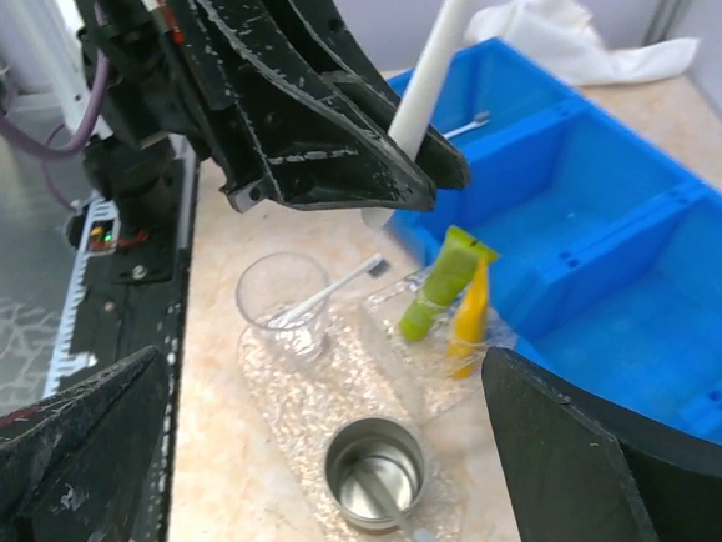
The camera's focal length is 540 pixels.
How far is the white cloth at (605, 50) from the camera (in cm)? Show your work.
Actual span: about 27.4 cm
Edge pixels: (493, 7), (670, 76)
Span in the image = sqrt((670 - 493)^2 + (76 - 7)^2) = 190 px
Depth = focal length * actual span / span in the image = 540 * 27.4 / 190 = 77.9 cm
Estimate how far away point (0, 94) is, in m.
0.799
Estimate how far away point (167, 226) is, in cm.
64.2
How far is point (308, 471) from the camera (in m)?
0.477
